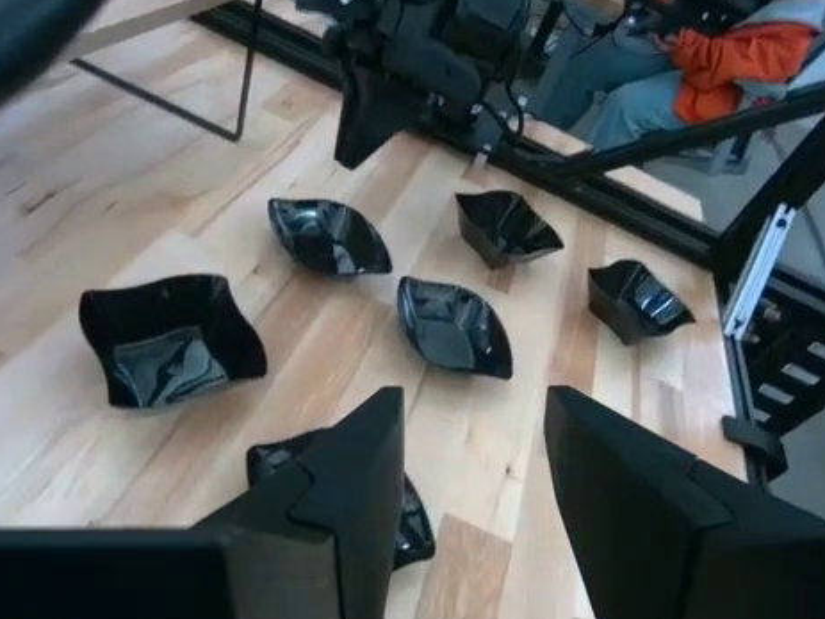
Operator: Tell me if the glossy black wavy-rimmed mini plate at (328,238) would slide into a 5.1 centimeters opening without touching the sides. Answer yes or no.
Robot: no
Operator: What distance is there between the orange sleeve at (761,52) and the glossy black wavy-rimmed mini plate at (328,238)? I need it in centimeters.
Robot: about 192.6 centimeters
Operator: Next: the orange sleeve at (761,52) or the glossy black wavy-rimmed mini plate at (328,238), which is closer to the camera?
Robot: the glossy black wavy-rimmed mini plate
